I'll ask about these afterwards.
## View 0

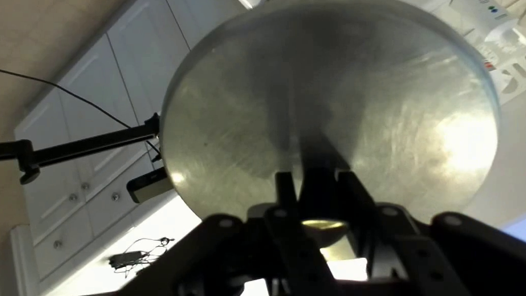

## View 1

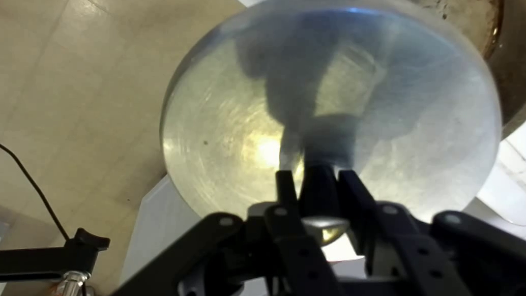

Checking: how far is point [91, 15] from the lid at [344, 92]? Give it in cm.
~124.1 cm
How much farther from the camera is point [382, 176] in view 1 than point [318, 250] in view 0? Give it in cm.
7.0 cm
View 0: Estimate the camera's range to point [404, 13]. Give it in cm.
~13.2 cm
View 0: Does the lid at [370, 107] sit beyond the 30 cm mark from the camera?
no
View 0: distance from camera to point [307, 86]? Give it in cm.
~14.6 cm
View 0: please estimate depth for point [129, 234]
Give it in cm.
~125.0 cm
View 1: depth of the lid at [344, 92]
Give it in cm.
~14.5 cm
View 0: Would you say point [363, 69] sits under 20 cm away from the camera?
yes
